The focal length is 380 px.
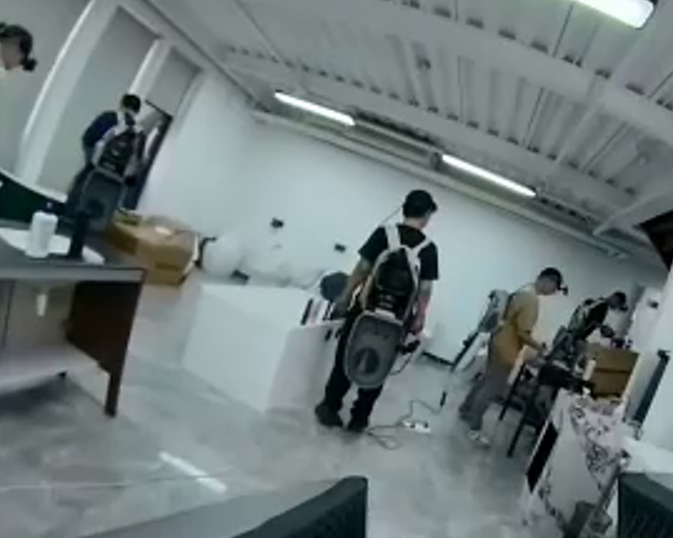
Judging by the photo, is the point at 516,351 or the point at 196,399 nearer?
the point at 196,399

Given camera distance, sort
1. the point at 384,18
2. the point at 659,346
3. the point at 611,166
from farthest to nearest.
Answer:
the point at 611,166 > the point at 384,18 > the point at 659,346

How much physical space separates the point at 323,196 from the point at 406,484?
13.602 feet

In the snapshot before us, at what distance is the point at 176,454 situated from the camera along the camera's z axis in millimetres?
1763

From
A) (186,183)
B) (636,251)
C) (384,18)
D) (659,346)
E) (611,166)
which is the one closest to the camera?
(659,346)

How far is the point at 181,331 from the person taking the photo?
11.038ft

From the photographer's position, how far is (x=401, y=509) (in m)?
1.752

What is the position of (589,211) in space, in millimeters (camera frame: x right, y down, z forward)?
(2986, -774, 3868)

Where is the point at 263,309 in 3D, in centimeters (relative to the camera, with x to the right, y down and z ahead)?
(-49.9, 26.8, 273.6)

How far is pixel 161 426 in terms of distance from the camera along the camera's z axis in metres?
1.949

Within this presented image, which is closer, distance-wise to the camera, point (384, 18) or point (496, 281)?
point (384, 18)

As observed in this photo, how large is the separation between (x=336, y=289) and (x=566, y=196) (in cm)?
305.8

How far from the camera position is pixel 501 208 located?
4.547 metres

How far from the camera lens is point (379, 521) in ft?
5.310

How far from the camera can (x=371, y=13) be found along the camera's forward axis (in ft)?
8.652

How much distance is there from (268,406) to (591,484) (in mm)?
2044

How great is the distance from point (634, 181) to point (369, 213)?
11.010 feet

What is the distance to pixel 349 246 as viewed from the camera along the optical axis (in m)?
5.259

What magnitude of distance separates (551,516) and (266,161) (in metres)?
5.616

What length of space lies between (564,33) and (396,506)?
9.688 ft

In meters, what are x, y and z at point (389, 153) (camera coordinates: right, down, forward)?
(0.633, -1.531, 4.996)

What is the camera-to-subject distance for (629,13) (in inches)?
43.91

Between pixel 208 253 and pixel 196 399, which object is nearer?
pixel 196 399
